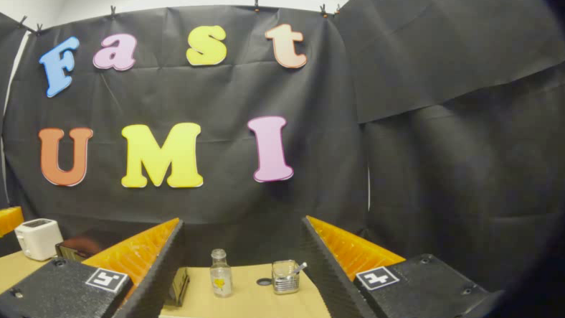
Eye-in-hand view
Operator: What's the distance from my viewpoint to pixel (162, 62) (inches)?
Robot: It's about 33.9 inches away.
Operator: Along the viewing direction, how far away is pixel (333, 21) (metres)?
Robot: It's roughly 1.087 metres from the lens.
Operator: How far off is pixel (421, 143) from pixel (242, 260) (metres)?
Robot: Estimated: 0.877 metres.
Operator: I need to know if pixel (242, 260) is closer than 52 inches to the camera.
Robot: Yes.
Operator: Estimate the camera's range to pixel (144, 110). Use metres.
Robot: About 0.838 metres.
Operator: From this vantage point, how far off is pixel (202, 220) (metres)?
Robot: Around 0.886 metres.
